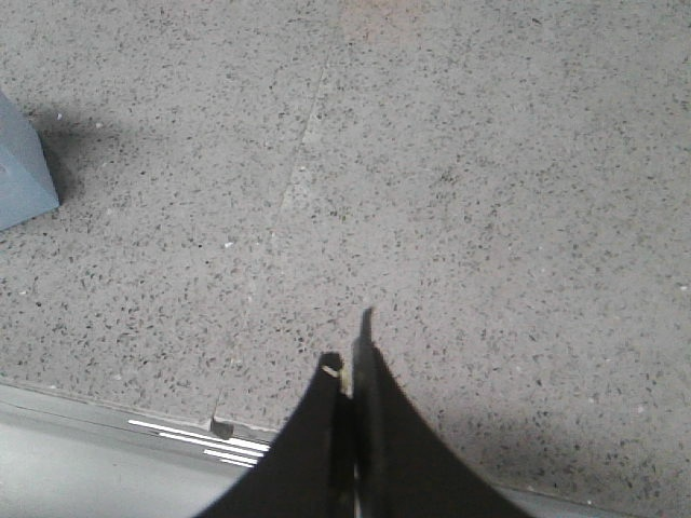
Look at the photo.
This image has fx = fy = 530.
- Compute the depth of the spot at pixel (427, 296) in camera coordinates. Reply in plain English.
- The range from the camera to the spot at pixel (427, 296) is 25.5 cm.
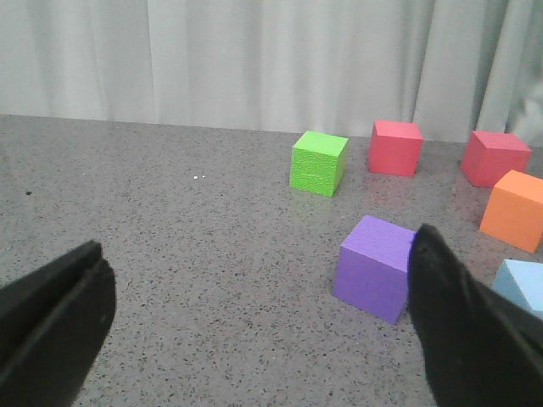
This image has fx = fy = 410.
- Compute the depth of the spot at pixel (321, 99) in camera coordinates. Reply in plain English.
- The range from the camera to the spot at pixel (321, 99) is 70.4 cm.
